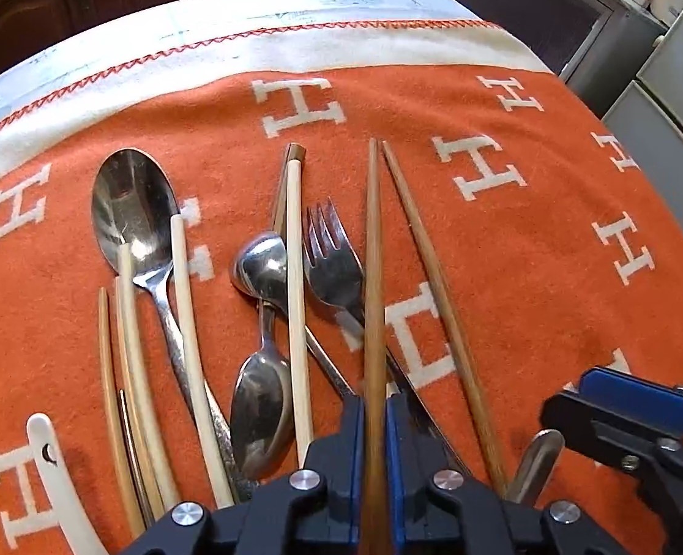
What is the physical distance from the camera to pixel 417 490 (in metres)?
0.073

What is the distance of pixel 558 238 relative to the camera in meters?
0.187

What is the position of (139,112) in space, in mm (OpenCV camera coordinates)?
(-119, -99, 185)

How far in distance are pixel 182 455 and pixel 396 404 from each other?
0.079 m

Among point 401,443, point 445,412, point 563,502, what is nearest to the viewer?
point 563,502

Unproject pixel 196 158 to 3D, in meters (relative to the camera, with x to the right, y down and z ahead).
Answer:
(-0.074, -0.061, 0.177)

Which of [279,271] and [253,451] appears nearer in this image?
[253,451]

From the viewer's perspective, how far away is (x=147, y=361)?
13.0 cm

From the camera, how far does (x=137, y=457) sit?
0.113 meters

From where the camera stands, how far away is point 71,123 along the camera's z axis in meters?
0.182

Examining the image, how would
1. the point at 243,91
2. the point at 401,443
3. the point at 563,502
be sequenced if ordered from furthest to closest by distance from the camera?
the point at 243,91
the point at 401,443
the point at 563,502

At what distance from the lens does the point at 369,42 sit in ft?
0.837

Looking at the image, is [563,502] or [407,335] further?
[407,335]

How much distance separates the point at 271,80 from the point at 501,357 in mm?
195

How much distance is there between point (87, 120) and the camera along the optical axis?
0.601 ft

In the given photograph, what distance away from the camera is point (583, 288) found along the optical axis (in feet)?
0.570

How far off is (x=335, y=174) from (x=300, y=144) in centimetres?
2.7

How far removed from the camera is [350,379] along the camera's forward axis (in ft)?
0.450

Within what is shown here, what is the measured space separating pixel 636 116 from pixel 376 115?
564mm

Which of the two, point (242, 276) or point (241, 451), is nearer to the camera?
point (241, 451)

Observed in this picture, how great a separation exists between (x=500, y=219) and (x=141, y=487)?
0.205m

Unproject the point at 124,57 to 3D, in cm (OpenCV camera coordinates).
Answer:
(-17.4, -17.8, 22.7)

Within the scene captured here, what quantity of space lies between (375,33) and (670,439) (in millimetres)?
324
